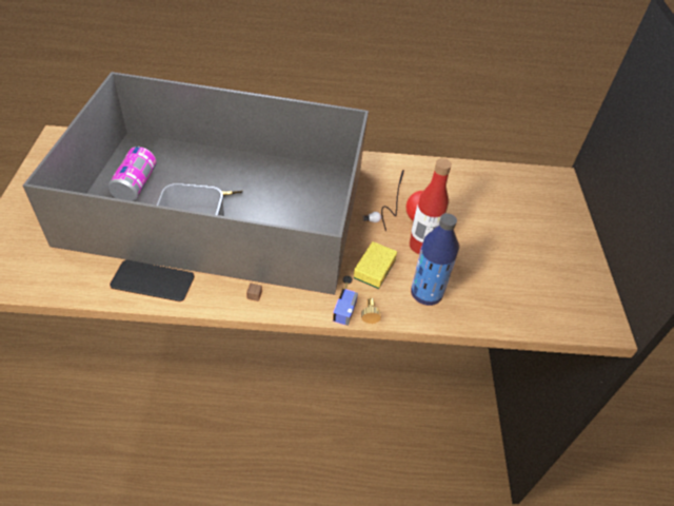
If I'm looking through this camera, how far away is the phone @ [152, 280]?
45.7 in
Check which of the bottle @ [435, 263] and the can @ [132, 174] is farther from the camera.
the can
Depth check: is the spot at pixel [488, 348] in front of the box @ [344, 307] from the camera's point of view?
no
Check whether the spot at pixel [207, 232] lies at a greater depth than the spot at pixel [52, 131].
no
